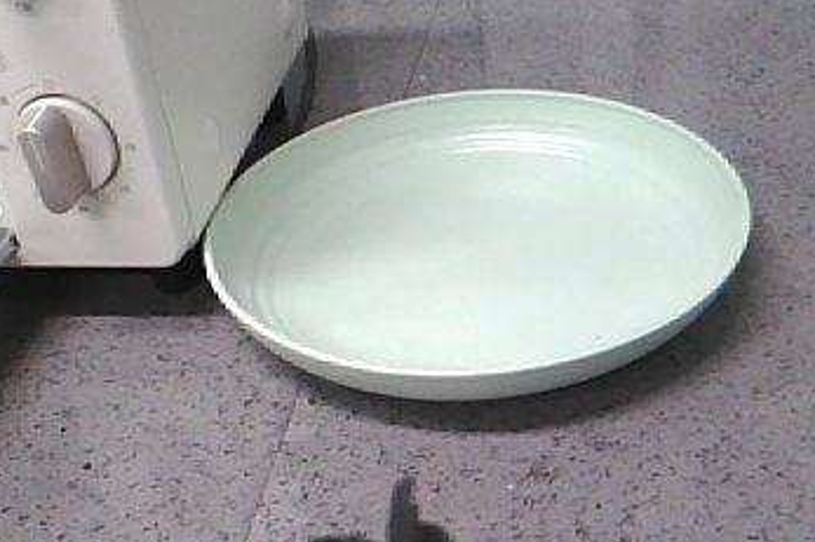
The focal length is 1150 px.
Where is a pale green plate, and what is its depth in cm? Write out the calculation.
Pixel: (649, 273)
Endpoints: (203, 245), (748, 245)
Size in pixels = 748 − 203 = 545 px
True size ≈ 18.8 cm
Distance from the camera = focal length × true size ÷ size in pixels = 1150 × 18.8 ÷ 545 = 39.7 cm
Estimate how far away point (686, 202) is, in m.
0.433
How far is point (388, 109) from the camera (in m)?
0.498
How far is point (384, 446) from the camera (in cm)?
36.4
